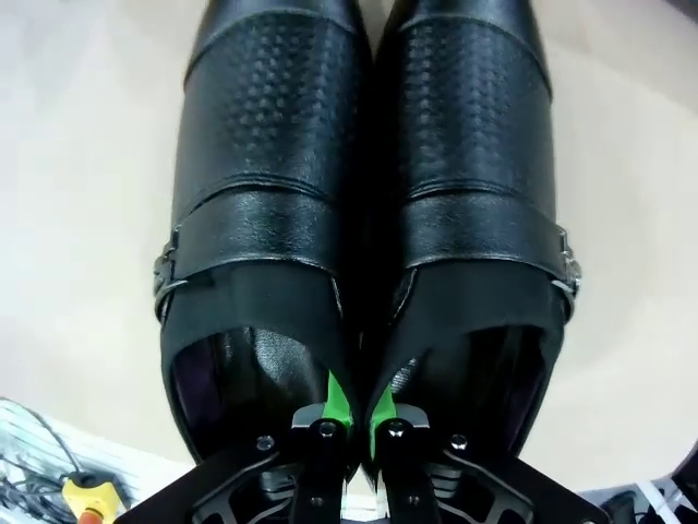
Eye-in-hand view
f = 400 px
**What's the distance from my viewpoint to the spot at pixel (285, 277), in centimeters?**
10.9 centimeters

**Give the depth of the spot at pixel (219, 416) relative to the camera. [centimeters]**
13.3 centimeters

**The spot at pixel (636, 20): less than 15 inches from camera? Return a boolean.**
true

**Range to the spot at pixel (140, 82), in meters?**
0.184 meters

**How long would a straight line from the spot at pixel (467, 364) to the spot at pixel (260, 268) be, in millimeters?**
76 millimeters

